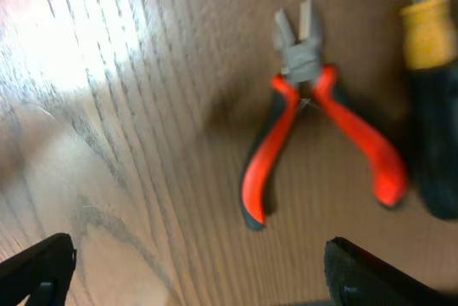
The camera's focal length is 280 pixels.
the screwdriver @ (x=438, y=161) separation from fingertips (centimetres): 10.8
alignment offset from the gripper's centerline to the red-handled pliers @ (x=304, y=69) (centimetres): 4.3 right, then 5.4 up
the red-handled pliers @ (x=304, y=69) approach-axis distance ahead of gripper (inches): 1.8
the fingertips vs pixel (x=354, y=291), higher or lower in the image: higher
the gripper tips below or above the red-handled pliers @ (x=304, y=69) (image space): below
